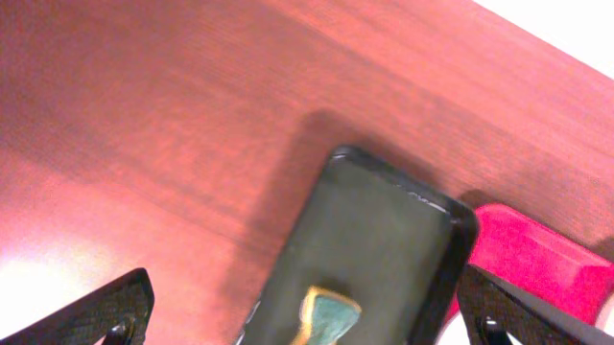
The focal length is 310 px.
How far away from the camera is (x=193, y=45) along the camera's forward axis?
0.352m

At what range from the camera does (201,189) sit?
33.7cm

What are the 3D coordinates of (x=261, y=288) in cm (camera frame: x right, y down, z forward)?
(-5.1, 12.5, 33.5)

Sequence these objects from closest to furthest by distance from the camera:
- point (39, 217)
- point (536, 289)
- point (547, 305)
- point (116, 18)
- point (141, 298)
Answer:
point (547, 305), point (141, 298), point (39, 217), point (116, 18), point (536, 289)

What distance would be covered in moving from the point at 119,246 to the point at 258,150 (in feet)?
0.573

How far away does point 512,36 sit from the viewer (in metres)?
0.420

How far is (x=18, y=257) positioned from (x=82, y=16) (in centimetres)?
26.0

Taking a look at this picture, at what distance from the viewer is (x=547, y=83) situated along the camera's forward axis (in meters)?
0.421

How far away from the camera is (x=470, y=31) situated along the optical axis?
1.348 ft

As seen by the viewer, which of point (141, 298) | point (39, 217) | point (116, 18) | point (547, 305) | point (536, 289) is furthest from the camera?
point (536, 289)

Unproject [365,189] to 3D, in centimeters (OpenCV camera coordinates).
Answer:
(6.5, 1.8, 36.1)

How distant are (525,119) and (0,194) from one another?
0.610m

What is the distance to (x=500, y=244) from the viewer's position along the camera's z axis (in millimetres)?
381

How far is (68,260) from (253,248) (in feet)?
0.604

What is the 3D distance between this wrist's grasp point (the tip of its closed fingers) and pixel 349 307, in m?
0.252

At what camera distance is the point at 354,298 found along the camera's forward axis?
347 mm

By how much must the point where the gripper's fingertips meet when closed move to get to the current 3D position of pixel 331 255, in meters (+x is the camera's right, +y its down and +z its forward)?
(0.027, 0.058, 0.253)

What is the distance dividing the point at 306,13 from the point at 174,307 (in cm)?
36.5

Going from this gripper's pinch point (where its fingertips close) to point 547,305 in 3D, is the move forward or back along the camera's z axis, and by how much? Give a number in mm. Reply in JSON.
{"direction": "back", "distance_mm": 27}

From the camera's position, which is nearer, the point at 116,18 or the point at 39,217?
the point at 39,217

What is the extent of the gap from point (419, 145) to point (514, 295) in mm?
329

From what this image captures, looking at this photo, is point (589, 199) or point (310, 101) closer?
point (310, 101)

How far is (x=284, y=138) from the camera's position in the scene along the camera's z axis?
0.357m

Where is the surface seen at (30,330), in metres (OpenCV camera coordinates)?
(-0.054, 0.031, 0.060)

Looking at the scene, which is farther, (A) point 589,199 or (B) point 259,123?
(A) point 589,199

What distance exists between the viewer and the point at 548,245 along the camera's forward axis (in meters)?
0.390

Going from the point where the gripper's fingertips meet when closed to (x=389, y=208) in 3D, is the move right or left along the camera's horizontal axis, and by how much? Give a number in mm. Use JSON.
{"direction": "right", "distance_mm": 96}
